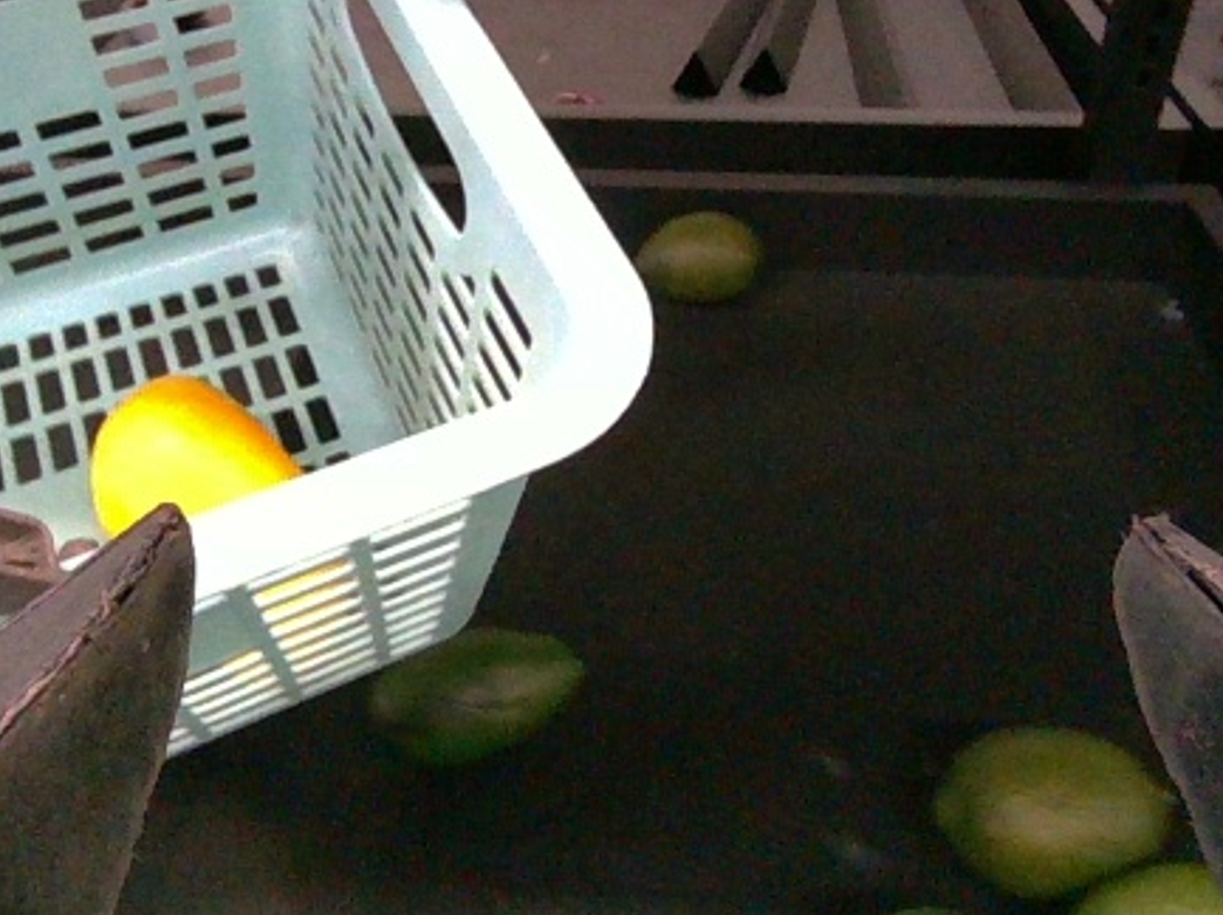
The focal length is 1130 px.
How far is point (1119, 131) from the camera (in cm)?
84.4
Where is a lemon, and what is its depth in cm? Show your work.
Pixel: (176, 444)
Edge pixels: (92, 479), (253, 417)
Size in the image = sqrt((253 - 92)^2 + (479 - 417)^2) = 173 px
Actual size ≈ 5.6 cm
Depth = focal length * actual size / size in the image = 1130 * 5.6 / 173 = 36.6 cm
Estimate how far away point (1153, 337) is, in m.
0.772
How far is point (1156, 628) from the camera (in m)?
0.094
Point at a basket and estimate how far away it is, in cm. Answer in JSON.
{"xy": [26, 125], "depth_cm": 42.2}
